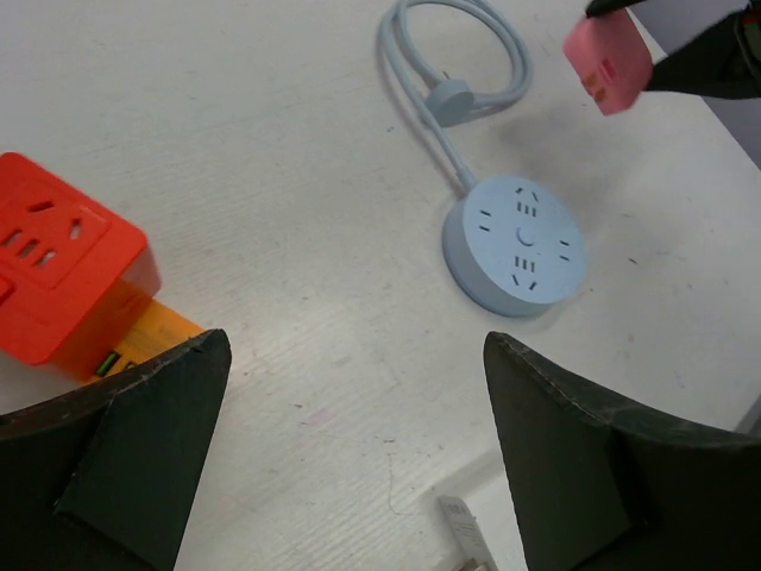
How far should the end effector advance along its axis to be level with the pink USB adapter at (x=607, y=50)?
Approximately 23.5 cm
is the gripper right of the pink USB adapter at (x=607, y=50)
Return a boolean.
False
